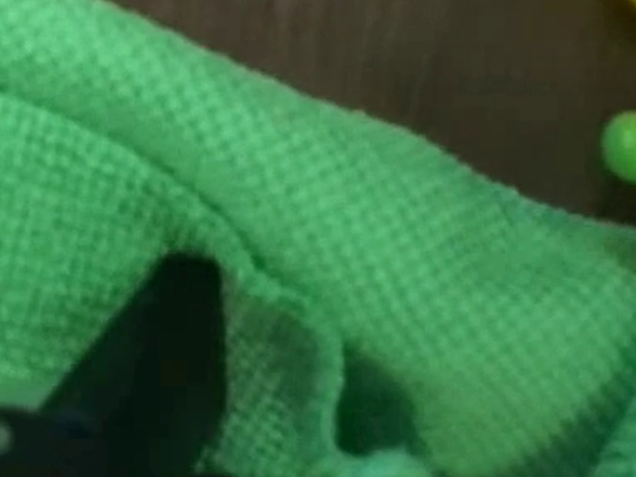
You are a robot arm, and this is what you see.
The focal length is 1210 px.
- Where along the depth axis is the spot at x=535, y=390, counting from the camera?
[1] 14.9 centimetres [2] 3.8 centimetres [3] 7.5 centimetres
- 1
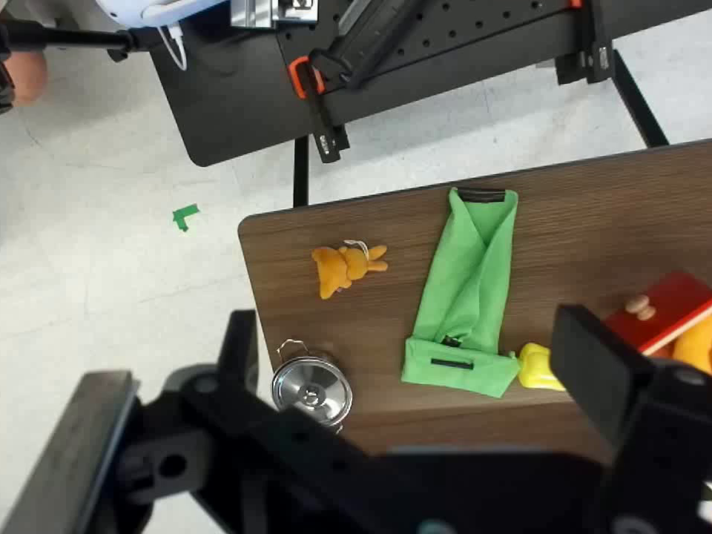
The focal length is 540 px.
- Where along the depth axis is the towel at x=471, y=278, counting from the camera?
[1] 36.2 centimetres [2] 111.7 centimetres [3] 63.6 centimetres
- 3
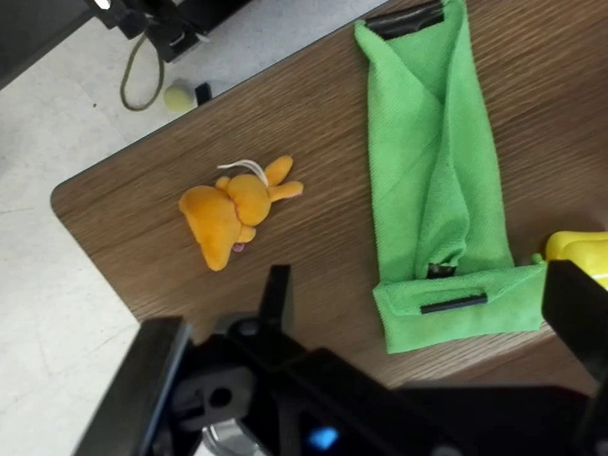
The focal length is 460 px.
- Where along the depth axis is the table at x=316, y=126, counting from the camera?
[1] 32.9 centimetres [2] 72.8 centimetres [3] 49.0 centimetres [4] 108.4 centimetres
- 1
